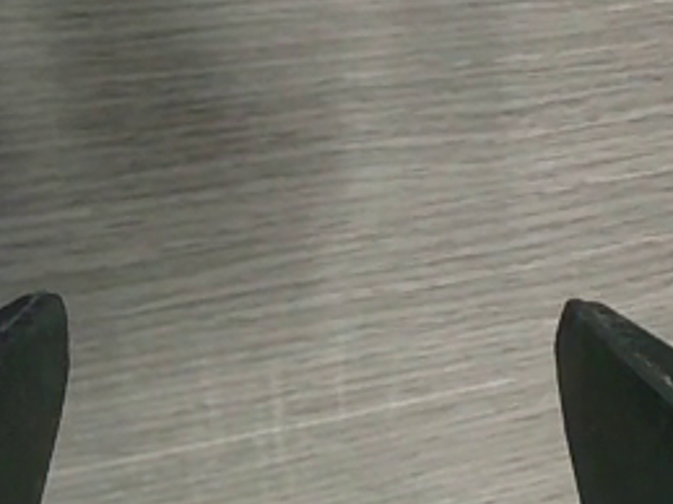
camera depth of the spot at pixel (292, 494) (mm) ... 221
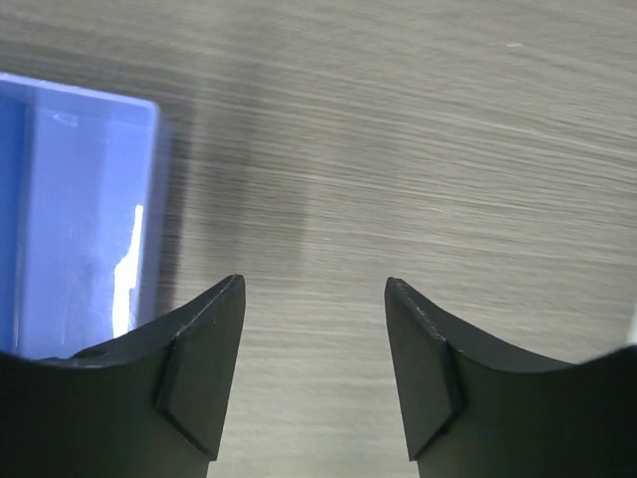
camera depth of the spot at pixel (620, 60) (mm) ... 260
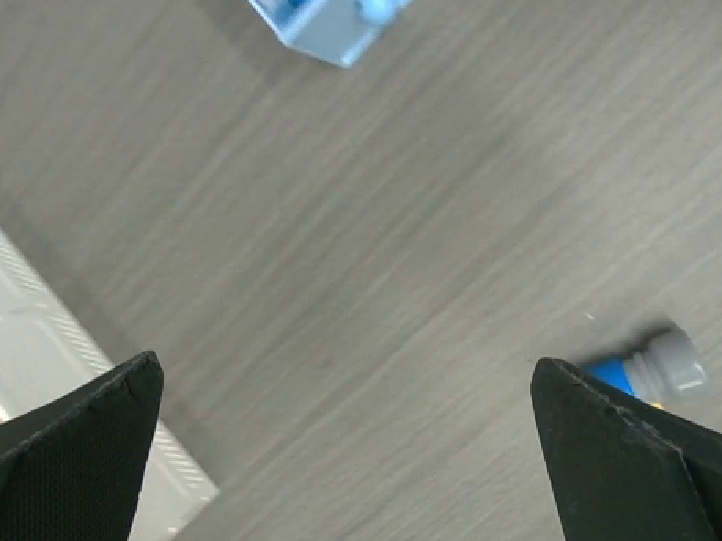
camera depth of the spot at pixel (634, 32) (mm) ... 294
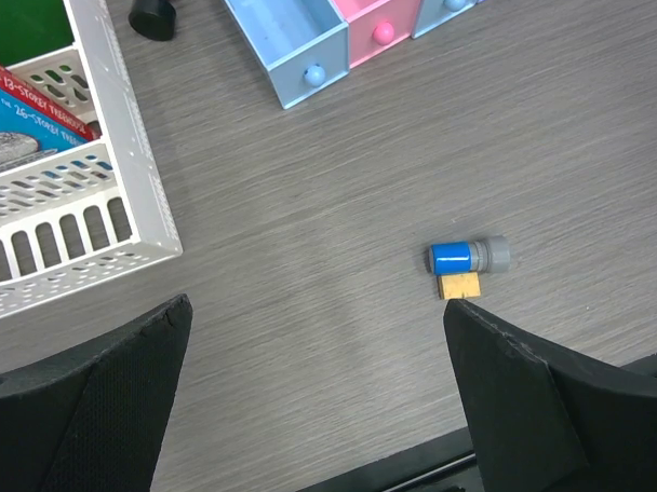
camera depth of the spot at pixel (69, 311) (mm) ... 387
